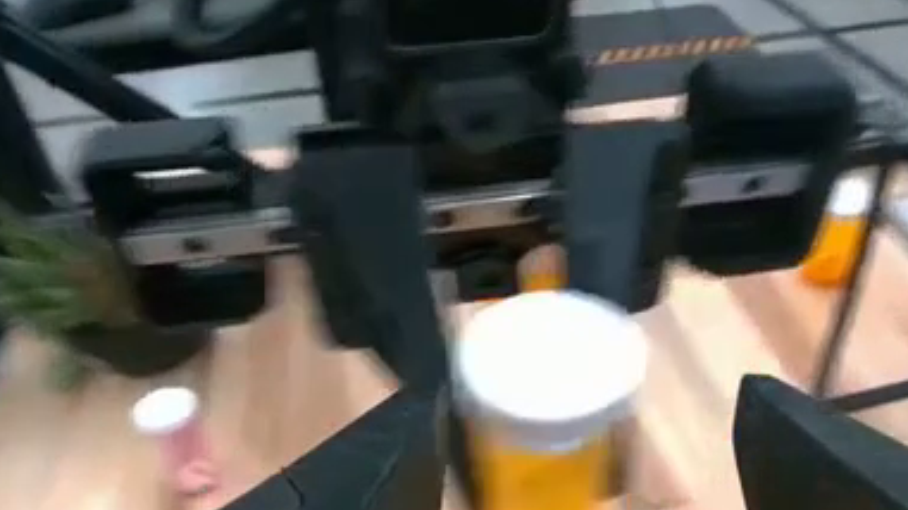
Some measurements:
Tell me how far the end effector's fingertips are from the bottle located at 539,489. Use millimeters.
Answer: 16 mm
